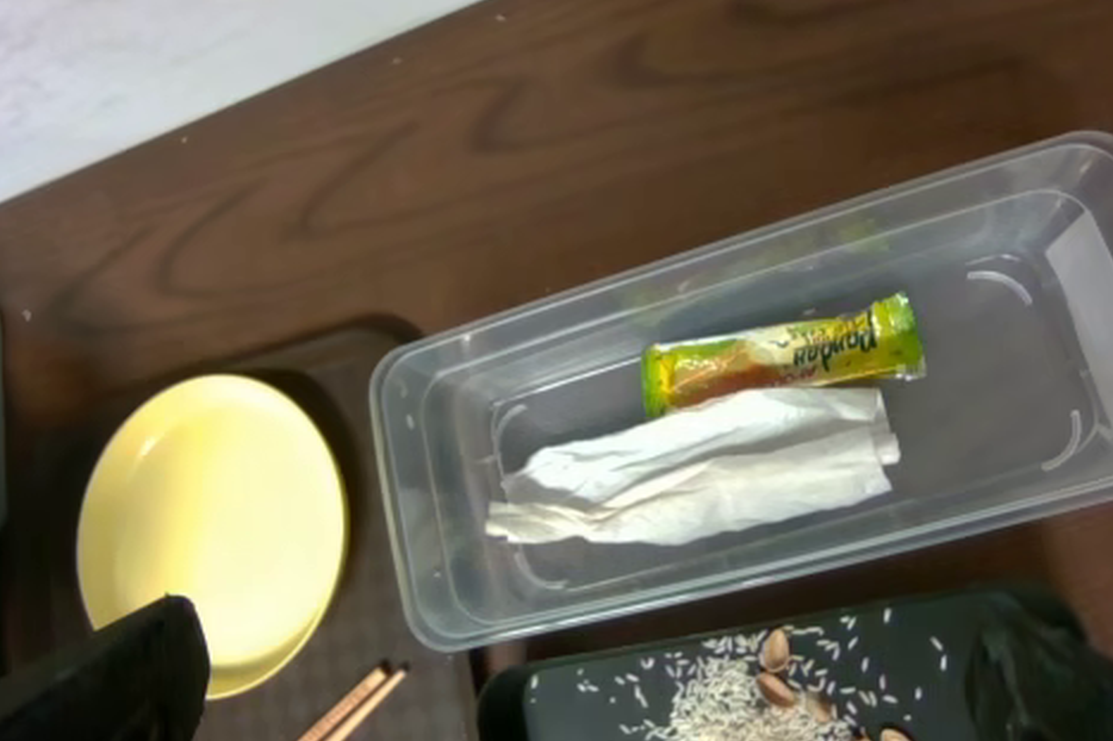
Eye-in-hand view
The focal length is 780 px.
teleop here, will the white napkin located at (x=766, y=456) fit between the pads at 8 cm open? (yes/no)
yes

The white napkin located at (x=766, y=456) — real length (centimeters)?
around 20 cm

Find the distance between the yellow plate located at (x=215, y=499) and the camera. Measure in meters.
around 0.47 m

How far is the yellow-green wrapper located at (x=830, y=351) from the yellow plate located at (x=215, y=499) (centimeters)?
around 37 cm

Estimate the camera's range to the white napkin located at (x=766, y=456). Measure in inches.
around 14 in

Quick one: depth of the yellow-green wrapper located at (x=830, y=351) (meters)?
around 0.36 m

